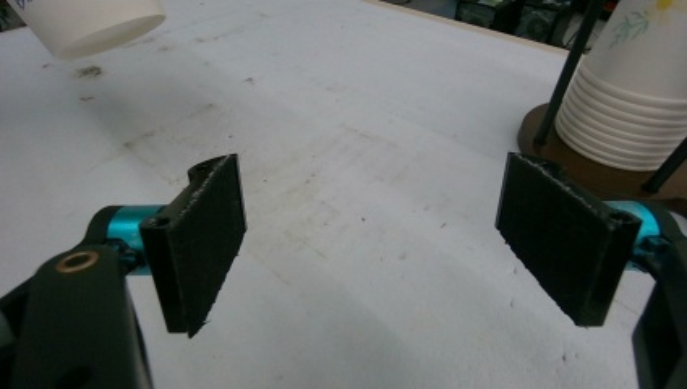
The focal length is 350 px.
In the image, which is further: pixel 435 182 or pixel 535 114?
pixel 535 114

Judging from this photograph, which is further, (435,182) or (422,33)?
(422,33)

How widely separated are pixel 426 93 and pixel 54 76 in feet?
1.13

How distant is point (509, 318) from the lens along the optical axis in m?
0.16

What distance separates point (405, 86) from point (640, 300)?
22.1 cm

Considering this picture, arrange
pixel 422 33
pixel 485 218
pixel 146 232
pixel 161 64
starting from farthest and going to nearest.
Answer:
pixel 422 33, pixel 161 64, pixel 485 218, pixel 146 232

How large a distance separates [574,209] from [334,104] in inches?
9.09

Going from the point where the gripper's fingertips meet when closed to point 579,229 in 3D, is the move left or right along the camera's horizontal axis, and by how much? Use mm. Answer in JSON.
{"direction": "right", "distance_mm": 43}

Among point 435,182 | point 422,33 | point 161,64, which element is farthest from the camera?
point 422,33

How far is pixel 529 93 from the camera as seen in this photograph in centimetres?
30.1

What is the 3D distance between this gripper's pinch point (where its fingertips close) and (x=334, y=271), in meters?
0.07

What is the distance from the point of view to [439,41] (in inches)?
15.01

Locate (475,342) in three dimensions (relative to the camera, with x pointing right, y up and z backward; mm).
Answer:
(57, -64, -151)

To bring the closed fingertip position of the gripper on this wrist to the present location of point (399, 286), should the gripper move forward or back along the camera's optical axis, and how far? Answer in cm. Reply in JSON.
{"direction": "forward", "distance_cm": 5.8}

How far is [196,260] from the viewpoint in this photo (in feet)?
0.25

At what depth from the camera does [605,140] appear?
20.8 centimetres

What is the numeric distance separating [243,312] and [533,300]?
0.443ft

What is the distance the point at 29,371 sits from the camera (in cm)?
4.4

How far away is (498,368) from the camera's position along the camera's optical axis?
0.470 ft

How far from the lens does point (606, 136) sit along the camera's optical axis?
0.21 meters

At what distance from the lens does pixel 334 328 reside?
0.511 feet

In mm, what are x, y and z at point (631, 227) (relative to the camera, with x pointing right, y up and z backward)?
(56, -7, -69)

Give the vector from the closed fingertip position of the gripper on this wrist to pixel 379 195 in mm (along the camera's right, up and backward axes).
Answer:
(13, 6, -101)

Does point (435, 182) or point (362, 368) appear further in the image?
point (435, 182)

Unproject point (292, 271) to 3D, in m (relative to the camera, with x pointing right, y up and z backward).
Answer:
(-0.026, -0.039, -0.177)

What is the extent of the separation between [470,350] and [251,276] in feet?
0.35

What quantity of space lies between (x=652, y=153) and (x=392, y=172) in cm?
14.8
